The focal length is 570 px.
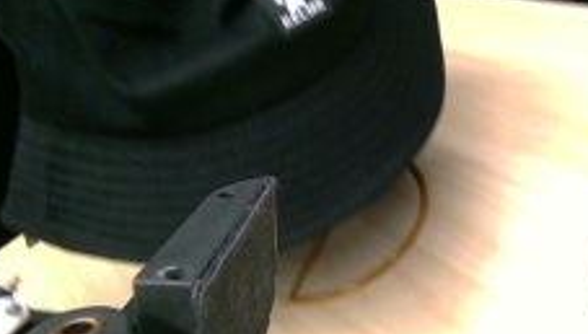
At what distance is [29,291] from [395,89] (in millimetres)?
398

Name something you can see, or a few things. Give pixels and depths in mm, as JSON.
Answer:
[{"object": "hat", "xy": [213, 58], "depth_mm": 282}]

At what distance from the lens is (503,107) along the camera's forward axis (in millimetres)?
430

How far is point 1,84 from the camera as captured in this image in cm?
113.5

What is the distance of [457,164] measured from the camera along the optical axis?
1.334ft

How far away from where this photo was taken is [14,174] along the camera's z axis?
33.9 cm

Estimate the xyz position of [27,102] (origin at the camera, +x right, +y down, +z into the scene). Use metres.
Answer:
(-0.135, -0.033, 0.316)

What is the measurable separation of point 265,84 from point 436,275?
0.159 meters

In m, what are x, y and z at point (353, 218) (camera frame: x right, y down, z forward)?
(0.045, 0.038, 0.413)

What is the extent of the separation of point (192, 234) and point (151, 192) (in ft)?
0.741

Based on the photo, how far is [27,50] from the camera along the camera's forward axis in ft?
0.972

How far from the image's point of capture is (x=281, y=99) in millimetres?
292

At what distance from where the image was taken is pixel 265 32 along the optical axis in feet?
0.923

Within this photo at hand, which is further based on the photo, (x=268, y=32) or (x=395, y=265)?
(x=395, y=265)

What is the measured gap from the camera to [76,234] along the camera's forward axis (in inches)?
12.43

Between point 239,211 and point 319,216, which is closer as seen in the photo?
point 239,211

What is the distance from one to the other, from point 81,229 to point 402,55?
0.655 ft

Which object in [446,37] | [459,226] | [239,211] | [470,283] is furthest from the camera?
[446,37]
